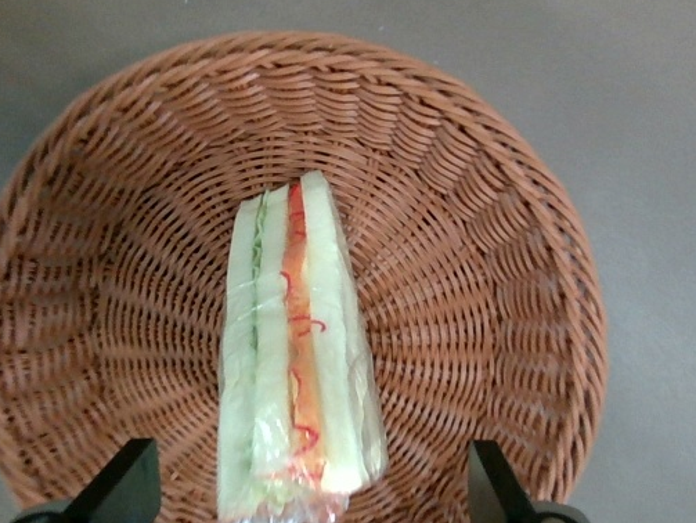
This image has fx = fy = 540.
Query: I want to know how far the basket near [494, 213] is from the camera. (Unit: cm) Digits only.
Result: 25.4
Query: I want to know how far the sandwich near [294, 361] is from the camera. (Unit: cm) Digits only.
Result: 18.8
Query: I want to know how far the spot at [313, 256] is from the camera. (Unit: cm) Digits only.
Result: 21.6
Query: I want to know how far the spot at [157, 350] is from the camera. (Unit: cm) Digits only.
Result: 28.2
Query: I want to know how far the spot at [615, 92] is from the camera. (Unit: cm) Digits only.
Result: 27.9
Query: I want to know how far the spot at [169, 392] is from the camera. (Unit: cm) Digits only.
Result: 28.5
